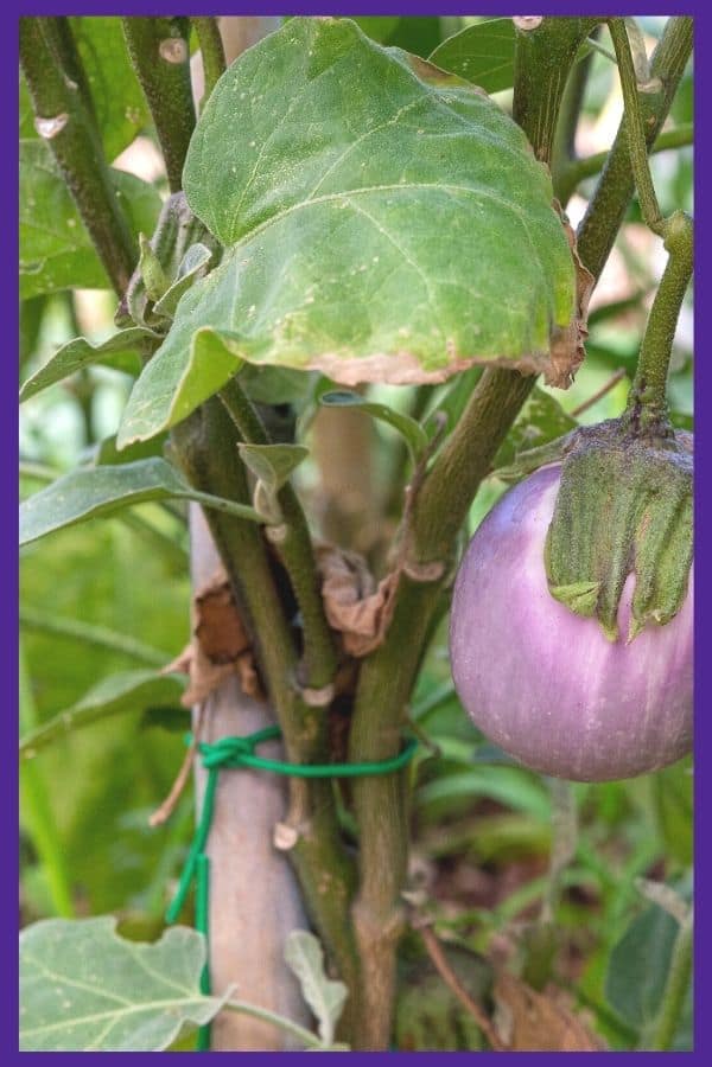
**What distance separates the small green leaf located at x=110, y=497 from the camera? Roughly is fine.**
Close to 20 inches.

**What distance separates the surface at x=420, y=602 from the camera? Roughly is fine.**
Close to 21 inches.

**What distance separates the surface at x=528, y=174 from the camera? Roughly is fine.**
Close to 16 inches.

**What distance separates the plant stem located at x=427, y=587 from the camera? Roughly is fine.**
Close to 21 inches.

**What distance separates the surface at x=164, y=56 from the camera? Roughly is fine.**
Close to 19 inches.

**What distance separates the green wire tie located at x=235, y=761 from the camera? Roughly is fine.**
Close to 23 inches.

